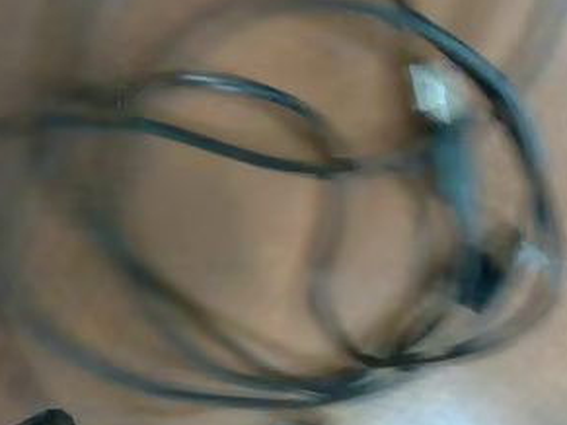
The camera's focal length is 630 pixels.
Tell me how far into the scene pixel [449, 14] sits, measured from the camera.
17 cm
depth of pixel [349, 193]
20 cm
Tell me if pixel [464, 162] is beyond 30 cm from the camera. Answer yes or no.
No
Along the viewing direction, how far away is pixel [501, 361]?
22 cm
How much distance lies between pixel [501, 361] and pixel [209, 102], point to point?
13 cm
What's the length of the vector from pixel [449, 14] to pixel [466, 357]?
12 cm
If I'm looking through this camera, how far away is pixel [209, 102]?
19 cm
